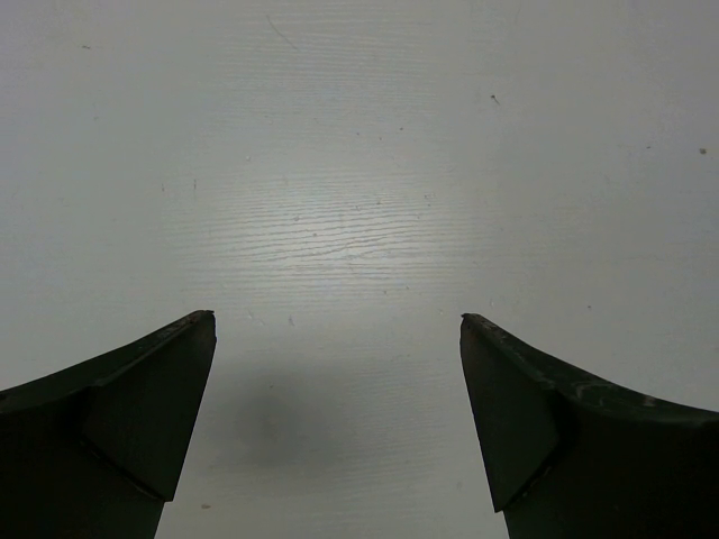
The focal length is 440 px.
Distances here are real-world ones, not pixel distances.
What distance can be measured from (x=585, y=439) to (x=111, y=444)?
88 millimetres

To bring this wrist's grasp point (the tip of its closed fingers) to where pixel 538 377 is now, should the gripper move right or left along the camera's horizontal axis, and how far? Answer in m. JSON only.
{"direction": "right", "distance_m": 0.044}

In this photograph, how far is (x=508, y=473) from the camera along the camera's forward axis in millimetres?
104

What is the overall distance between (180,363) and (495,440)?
8.7 cm

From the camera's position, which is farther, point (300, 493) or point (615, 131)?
point (615, 131)

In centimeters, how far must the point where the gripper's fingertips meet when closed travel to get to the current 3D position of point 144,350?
6.2

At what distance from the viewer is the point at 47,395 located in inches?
3.06

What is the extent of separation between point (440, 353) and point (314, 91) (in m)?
0.240

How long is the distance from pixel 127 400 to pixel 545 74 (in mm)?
423

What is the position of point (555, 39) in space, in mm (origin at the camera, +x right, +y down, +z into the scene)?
(185, -212, 394)

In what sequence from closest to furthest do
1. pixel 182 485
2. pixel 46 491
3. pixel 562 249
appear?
1. pixel 46 491
2. pixel 182 485
3. pixel 562 249

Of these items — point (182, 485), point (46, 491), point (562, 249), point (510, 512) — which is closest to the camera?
point (46, 491)

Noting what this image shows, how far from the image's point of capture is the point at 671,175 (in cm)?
40.0

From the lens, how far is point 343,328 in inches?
13.94

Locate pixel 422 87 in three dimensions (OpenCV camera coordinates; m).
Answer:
(0.062, -0.160, 0.376)

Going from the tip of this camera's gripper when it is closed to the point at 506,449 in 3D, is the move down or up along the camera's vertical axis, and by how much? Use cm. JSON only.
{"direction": "down", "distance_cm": 2.6}

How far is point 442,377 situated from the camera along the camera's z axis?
0.361 metres

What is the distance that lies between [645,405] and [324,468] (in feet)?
1.019

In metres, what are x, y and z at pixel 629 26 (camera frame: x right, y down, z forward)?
(0.259, -0.230, 0.405)

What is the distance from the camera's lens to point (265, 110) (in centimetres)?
35.9

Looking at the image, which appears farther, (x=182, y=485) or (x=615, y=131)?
(x=615, y=131)

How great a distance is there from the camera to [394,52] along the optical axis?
0.375m

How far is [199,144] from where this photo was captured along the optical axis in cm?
35.0

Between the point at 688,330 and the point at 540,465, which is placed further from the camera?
the point at 688,330

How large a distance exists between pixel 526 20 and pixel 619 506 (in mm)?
436

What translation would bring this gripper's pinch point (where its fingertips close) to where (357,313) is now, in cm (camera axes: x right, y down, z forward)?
(1.1, 1.6, 20.7)

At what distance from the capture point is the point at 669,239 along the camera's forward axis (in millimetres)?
395
